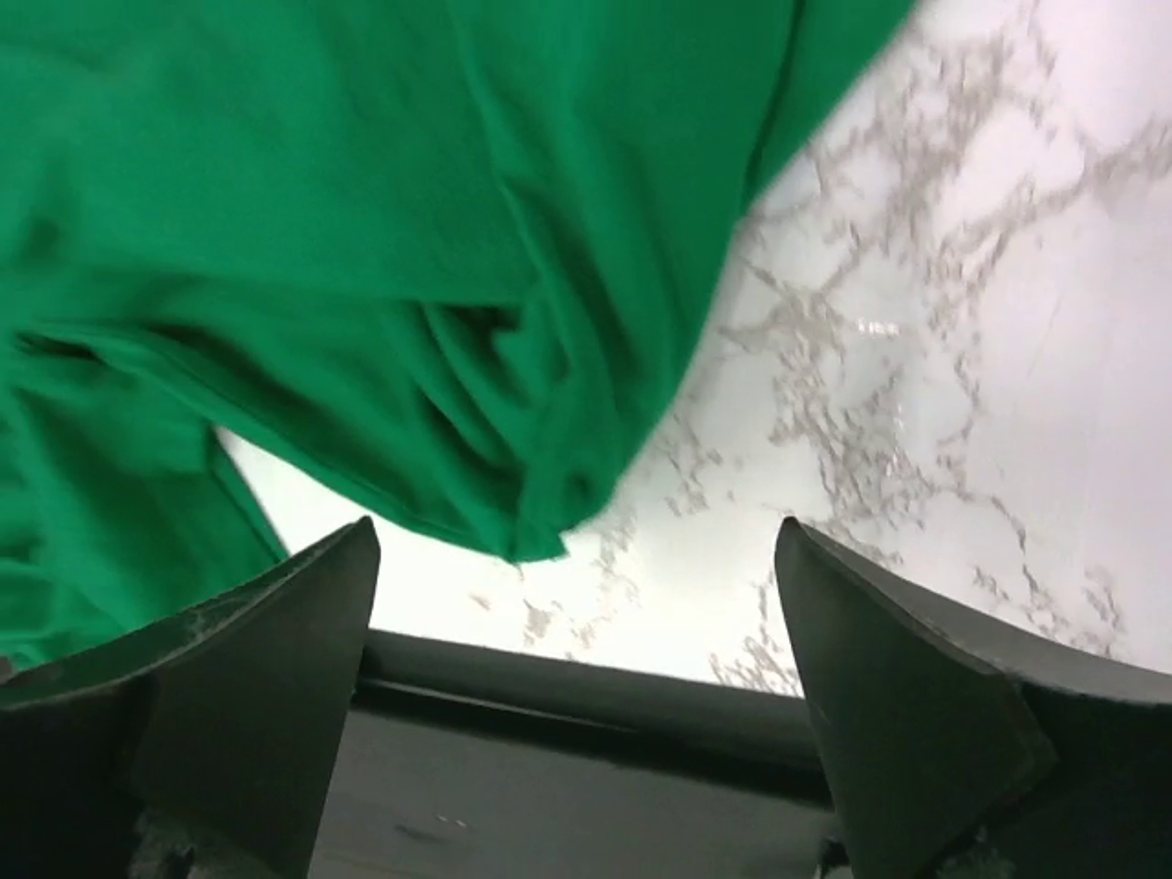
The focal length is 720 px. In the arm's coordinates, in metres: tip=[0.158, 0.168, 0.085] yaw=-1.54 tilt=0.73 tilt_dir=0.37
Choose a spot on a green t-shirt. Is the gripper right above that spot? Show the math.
Green t-shirt: pixel (405, 242)
Where the gripper would land: (648, 464)
Offset right in the image ≈ -0.065 m
Offset up in the image ≈ 0.067 m
Image right, in the arm's axes = (cos(yaw), sin(yaw)) = (cos(-1.54), sin(-1.54)) = (0.031, -1.000)
Image up, in the arm's axes = (-sin(yaw), cos(yaw)) = (1.000, 0.031)
Move = offset right * image right + offset up * image up = -0.065 * (0.031, -1.000) + 0.067 * (1.000, 0.031) = (0.065, 0.067) m
Target = tip + move = (0.158, 0.168) + (0.065, 0.067) = (0.223, 0.235) m
Distance to move = sqrt(0.065^2 + 0.067^2) = 0.093 m
Lined up (within 0.02 m)? 0.093 >= 0.02, so no
